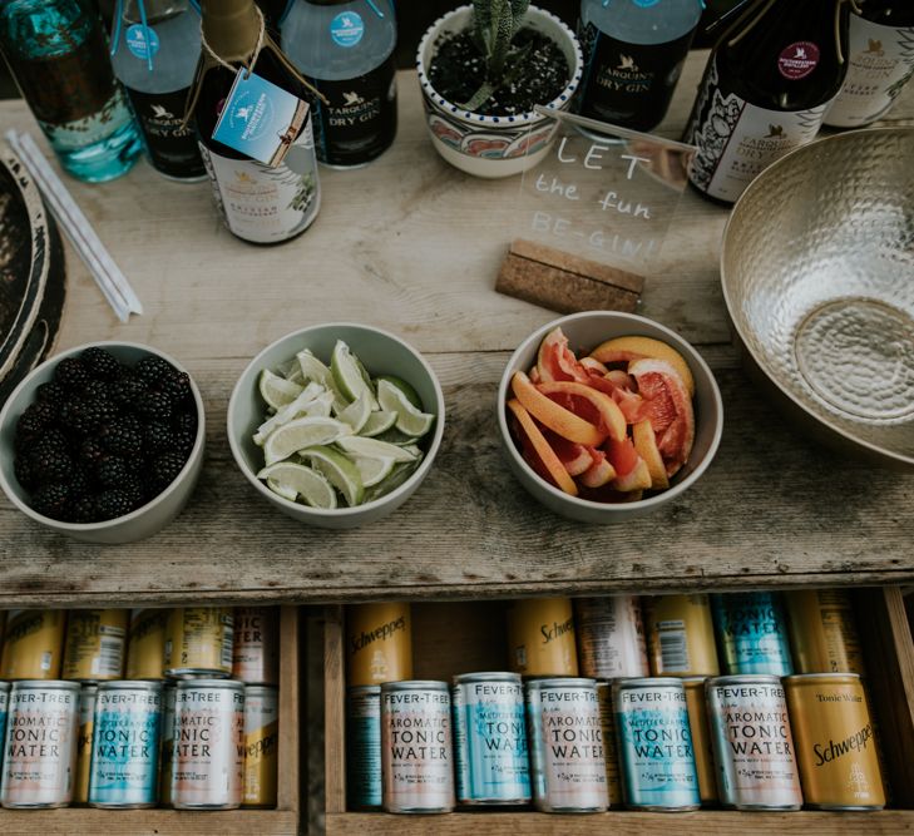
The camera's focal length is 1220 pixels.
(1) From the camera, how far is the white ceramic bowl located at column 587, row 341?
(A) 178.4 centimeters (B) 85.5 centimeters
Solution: B
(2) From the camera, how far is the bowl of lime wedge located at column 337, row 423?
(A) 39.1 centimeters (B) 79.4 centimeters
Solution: B
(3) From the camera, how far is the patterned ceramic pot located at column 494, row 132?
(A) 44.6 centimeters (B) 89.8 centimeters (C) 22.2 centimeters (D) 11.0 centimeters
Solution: B
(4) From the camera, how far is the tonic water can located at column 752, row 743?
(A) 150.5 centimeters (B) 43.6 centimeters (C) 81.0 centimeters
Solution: C
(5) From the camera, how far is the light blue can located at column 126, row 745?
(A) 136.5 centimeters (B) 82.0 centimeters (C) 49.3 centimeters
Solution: B
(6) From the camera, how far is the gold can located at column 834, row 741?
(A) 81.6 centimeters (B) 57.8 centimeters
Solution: A
